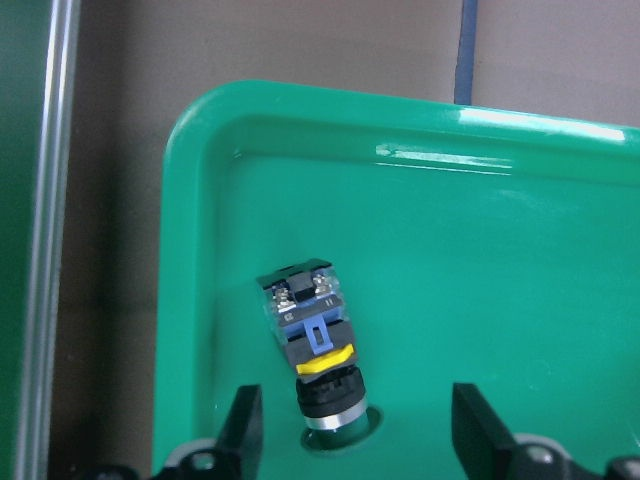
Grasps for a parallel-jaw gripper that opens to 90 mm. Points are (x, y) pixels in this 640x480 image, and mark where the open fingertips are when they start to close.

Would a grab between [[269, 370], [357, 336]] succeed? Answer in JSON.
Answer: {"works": true}

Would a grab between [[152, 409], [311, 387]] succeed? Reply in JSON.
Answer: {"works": false, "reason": "finger_hits_object"}

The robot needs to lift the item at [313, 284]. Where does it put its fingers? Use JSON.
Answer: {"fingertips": [[262, 381], [367, 342]]}

